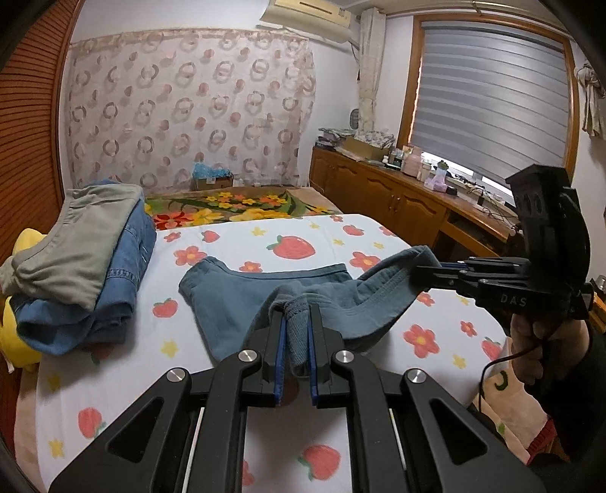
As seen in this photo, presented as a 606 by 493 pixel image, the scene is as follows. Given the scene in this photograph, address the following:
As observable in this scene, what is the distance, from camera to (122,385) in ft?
0.475

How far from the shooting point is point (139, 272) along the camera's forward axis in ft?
0.830

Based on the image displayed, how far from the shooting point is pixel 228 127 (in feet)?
5.341

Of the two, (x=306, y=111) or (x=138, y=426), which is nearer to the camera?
(x=138, y=426)

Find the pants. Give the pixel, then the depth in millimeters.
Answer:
[242, 303], 238 millimeters

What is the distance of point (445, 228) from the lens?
1146mm

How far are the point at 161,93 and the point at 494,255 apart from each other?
237.7cm

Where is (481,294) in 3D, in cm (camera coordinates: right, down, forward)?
(12.4, 2.7, 12.1)

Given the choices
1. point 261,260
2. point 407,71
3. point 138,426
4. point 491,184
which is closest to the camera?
point 138,426

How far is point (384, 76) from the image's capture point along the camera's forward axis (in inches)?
60.49

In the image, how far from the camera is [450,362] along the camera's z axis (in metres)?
0.221

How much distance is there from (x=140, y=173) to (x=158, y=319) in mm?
1781

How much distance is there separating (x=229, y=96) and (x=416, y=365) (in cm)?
198.6

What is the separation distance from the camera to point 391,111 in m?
1.628

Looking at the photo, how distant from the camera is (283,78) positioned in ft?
5.112

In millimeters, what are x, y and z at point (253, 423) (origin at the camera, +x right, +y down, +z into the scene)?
(-35, 137, 153)

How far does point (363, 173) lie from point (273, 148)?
31.59 inches

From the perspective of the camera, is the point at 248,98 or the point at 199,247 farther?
the point at 248,98
